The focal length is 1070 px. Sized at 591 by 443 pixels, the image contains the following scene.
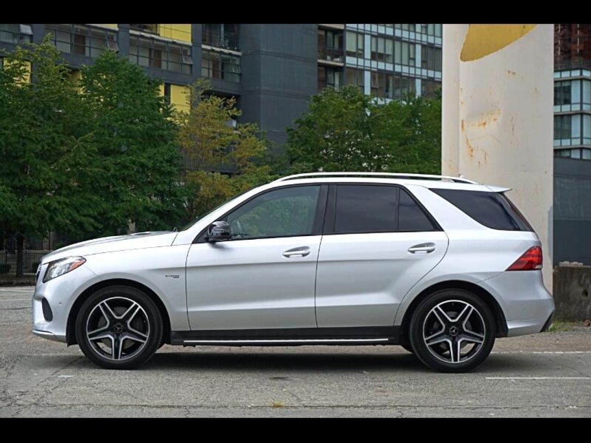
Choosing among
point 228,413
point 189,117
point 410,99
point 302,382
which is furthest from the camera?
point 410,99

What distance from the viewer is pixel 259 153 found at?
5656 cm

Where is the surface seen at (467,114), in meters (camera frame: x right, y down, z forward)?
(2.26, -1.40, 14.08)

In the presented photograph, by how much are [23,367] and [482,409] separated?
4.24m

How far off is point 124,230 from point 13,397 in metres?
40.3

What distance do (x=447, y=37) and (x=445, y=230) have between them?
667cm

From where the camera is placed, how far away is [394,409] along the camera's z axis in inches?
287

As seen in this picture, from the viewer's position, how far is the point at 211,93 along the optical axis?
75499 millimetres

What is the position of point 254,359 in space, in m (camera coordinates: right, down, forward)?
(-0.39, 1.32, 10.26)

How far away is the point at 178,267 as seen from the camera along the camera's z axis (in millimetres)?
9149

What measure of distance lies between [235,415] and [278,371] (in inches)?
95.1

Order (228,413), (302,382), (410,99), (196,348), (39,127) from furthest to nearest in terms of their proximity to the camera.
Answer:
(410,99) → (39,127) → (196,348) → (302,382) → (228,413)

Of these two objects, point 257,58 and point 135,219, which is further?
point 257,58

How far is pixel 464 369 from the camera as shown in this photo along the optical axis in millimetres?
9187

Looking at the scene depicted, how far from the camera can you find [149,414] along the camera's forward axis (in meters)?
6.99

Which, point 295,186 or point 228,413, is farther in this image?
point 295,186

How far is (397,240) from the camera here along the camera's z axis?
926 centimetres

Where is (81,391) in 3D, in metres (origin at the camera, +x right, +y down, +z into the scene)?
(-1.60, 1.27, 7.98)

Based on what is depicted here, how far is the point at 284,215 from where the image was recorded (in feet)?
31.0

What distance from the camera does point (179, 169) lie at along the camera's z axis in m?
51.3

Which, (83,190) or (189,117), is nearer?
(83,190)

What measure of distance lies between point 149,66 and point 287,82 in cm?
1210

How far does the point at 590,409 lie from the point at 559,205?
54610 millimetres
